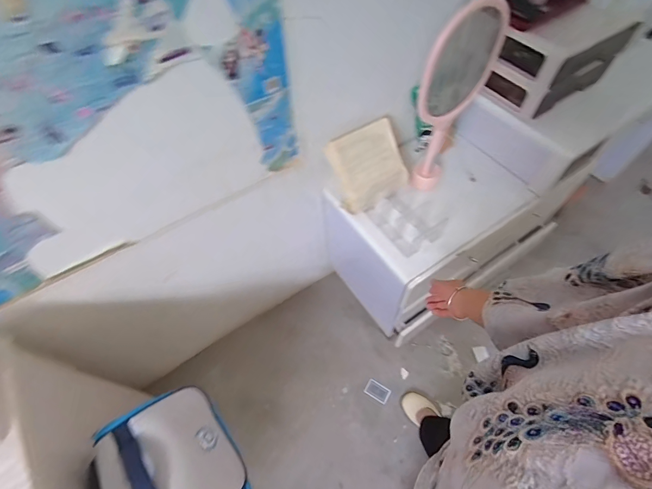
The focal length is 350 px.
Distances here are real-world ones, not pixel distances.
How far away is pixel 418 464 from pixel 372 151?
1.029 m

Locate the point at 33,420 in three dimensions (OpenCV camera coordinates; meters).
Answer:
(-0.551, 0.332, 0.654)

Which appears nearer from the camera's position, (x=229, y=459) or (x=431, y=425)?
(x=229, y=459)

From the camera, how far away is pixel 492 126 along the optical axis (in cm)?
103.1

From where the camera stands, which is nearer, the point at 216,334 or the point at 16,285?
the point at 16,285

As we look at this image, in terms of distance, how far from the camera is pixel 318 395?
4.222 ft

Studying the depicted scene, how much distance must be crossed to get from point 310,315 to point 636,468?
1242mm

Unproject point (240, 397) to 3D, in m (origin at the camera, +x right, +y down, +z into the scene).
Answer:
(-0.314, 0.563, 1.272)

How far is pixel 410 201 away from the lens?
101.5cm

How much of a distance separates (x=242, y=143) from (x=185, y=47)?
25.0 centimetres

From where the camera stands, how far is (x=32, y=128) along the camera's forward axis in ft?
1.743

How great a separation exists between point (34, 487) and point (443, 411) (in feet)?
3.744

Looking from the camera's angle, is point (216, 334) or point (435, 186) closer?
point (435, 186)

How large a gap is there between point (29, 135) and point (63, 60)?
13.2 centimetres

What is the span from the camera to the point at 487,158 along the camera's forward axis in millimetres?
1101

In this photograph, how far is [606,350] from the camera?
0.266m

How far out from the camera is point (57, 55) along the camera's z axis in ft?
1.608

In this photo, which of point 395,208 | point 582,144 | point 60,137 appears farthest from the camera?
point 582,144

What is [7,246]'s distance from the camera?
0.633 m

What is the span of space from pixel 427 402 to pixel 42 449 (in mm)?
1069

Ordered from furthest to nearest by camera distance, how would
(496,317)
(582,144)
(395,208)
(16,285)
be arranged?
(582,144)
(395,208)
(16,285)
(496,317)

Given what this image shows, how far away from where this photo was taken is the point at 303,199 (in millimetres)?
1079

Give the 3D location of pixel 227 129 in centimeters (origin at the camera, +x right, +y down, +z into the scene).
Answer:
(-21.9, -25.8, 77.5)
